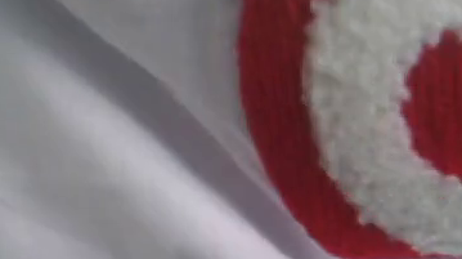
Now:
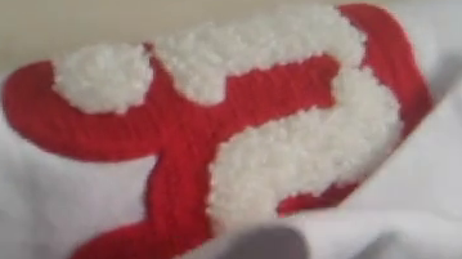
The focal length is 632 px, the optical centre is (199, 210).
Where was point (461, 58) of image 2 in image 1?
out of view
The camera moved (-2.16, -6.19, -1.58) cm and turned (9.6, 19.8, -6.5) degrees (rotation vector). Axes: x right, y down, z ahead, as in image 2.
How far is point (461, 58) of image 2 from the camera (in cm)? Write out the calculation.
Match in image 1: out of view, so can't triangulate
Depth by eye ≈ 15.7 cm
